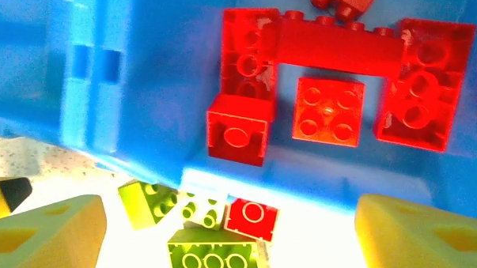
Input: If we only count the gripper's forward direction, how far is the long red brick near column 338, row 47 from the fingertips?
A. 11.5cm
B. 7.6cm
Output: B. 7.6cm
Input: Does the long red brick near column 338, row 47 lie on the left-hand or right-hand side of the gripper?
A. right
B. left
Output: A. right
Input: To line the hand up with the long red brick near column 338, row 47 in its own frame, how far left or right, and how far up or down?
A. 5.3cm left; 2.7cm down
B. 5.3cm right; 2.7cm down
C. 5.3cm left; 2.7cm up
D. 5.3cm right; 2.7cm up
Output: D. 5.3cm right; 2.7cm up
